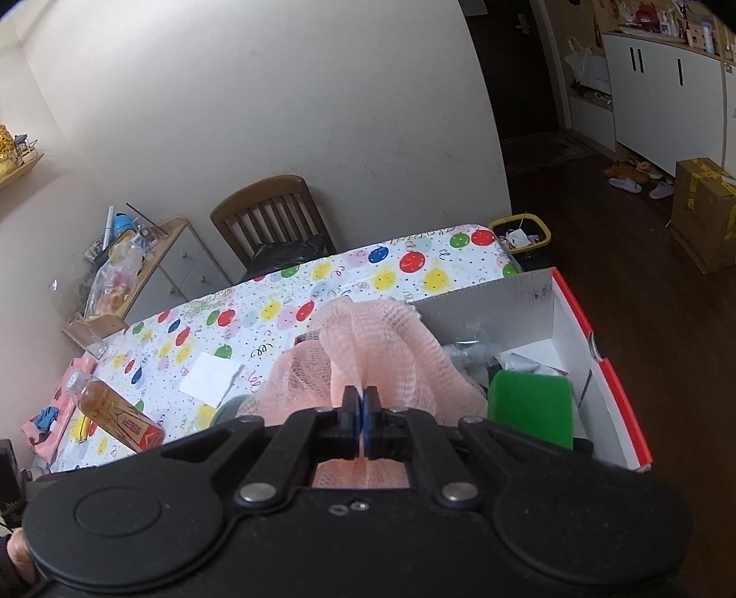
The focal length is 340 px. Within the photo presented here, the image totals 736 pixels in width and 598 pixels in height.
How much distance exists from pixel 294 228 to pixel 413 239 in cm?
78.1

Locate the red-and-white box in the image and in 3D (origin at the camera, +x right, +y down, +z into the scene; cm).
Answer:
(569, 347), at (19.6, 3.1, 28.1)

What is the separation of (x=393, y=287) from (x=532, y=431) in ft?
1.072

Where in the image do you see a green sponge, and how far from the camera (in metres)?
(529,405), 0.226 metres

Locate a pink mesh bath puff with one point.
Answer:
(382, 350)

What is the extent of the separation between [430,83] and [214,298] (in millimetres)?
930

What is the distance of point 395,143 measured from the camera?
42.28 inches

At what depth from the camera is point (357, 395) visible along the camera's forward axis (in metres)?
0.134

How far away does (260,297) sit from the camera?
62.4cm

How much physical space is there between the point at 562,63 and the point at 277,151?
7.633 ft

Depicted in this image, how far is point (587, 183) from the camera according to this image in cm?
164.2

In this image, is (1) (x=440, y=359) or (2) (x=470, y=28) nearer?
(1) (x=440, y=359)

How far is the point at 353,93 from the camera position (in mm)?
948

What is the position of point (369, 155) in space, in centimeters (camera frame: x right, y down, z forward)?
(2.8, -55.2, 110.4)

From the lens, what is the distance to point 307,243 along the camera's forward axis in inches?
47.18

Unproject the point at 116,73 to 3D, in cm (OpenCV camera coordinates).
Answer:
(-90.3, -88.8, 77.5)

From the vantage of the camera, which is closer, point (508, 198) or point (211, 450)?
point (211, 450)

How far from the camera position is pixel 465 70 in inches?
34.62

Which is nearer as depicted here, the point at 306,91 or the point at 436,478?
the point at 436,478

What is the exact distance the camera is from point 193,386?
0.520 metres
